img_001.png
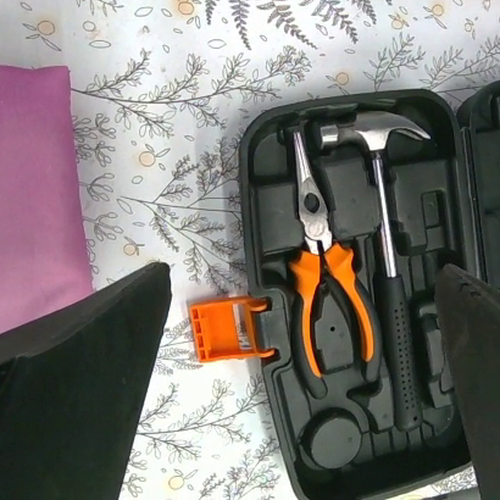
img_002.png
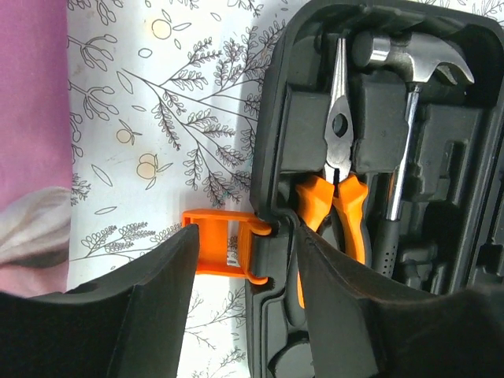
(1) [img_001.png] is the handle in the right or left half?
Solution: right
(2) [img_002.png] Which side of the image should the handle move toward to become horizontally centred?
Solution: left
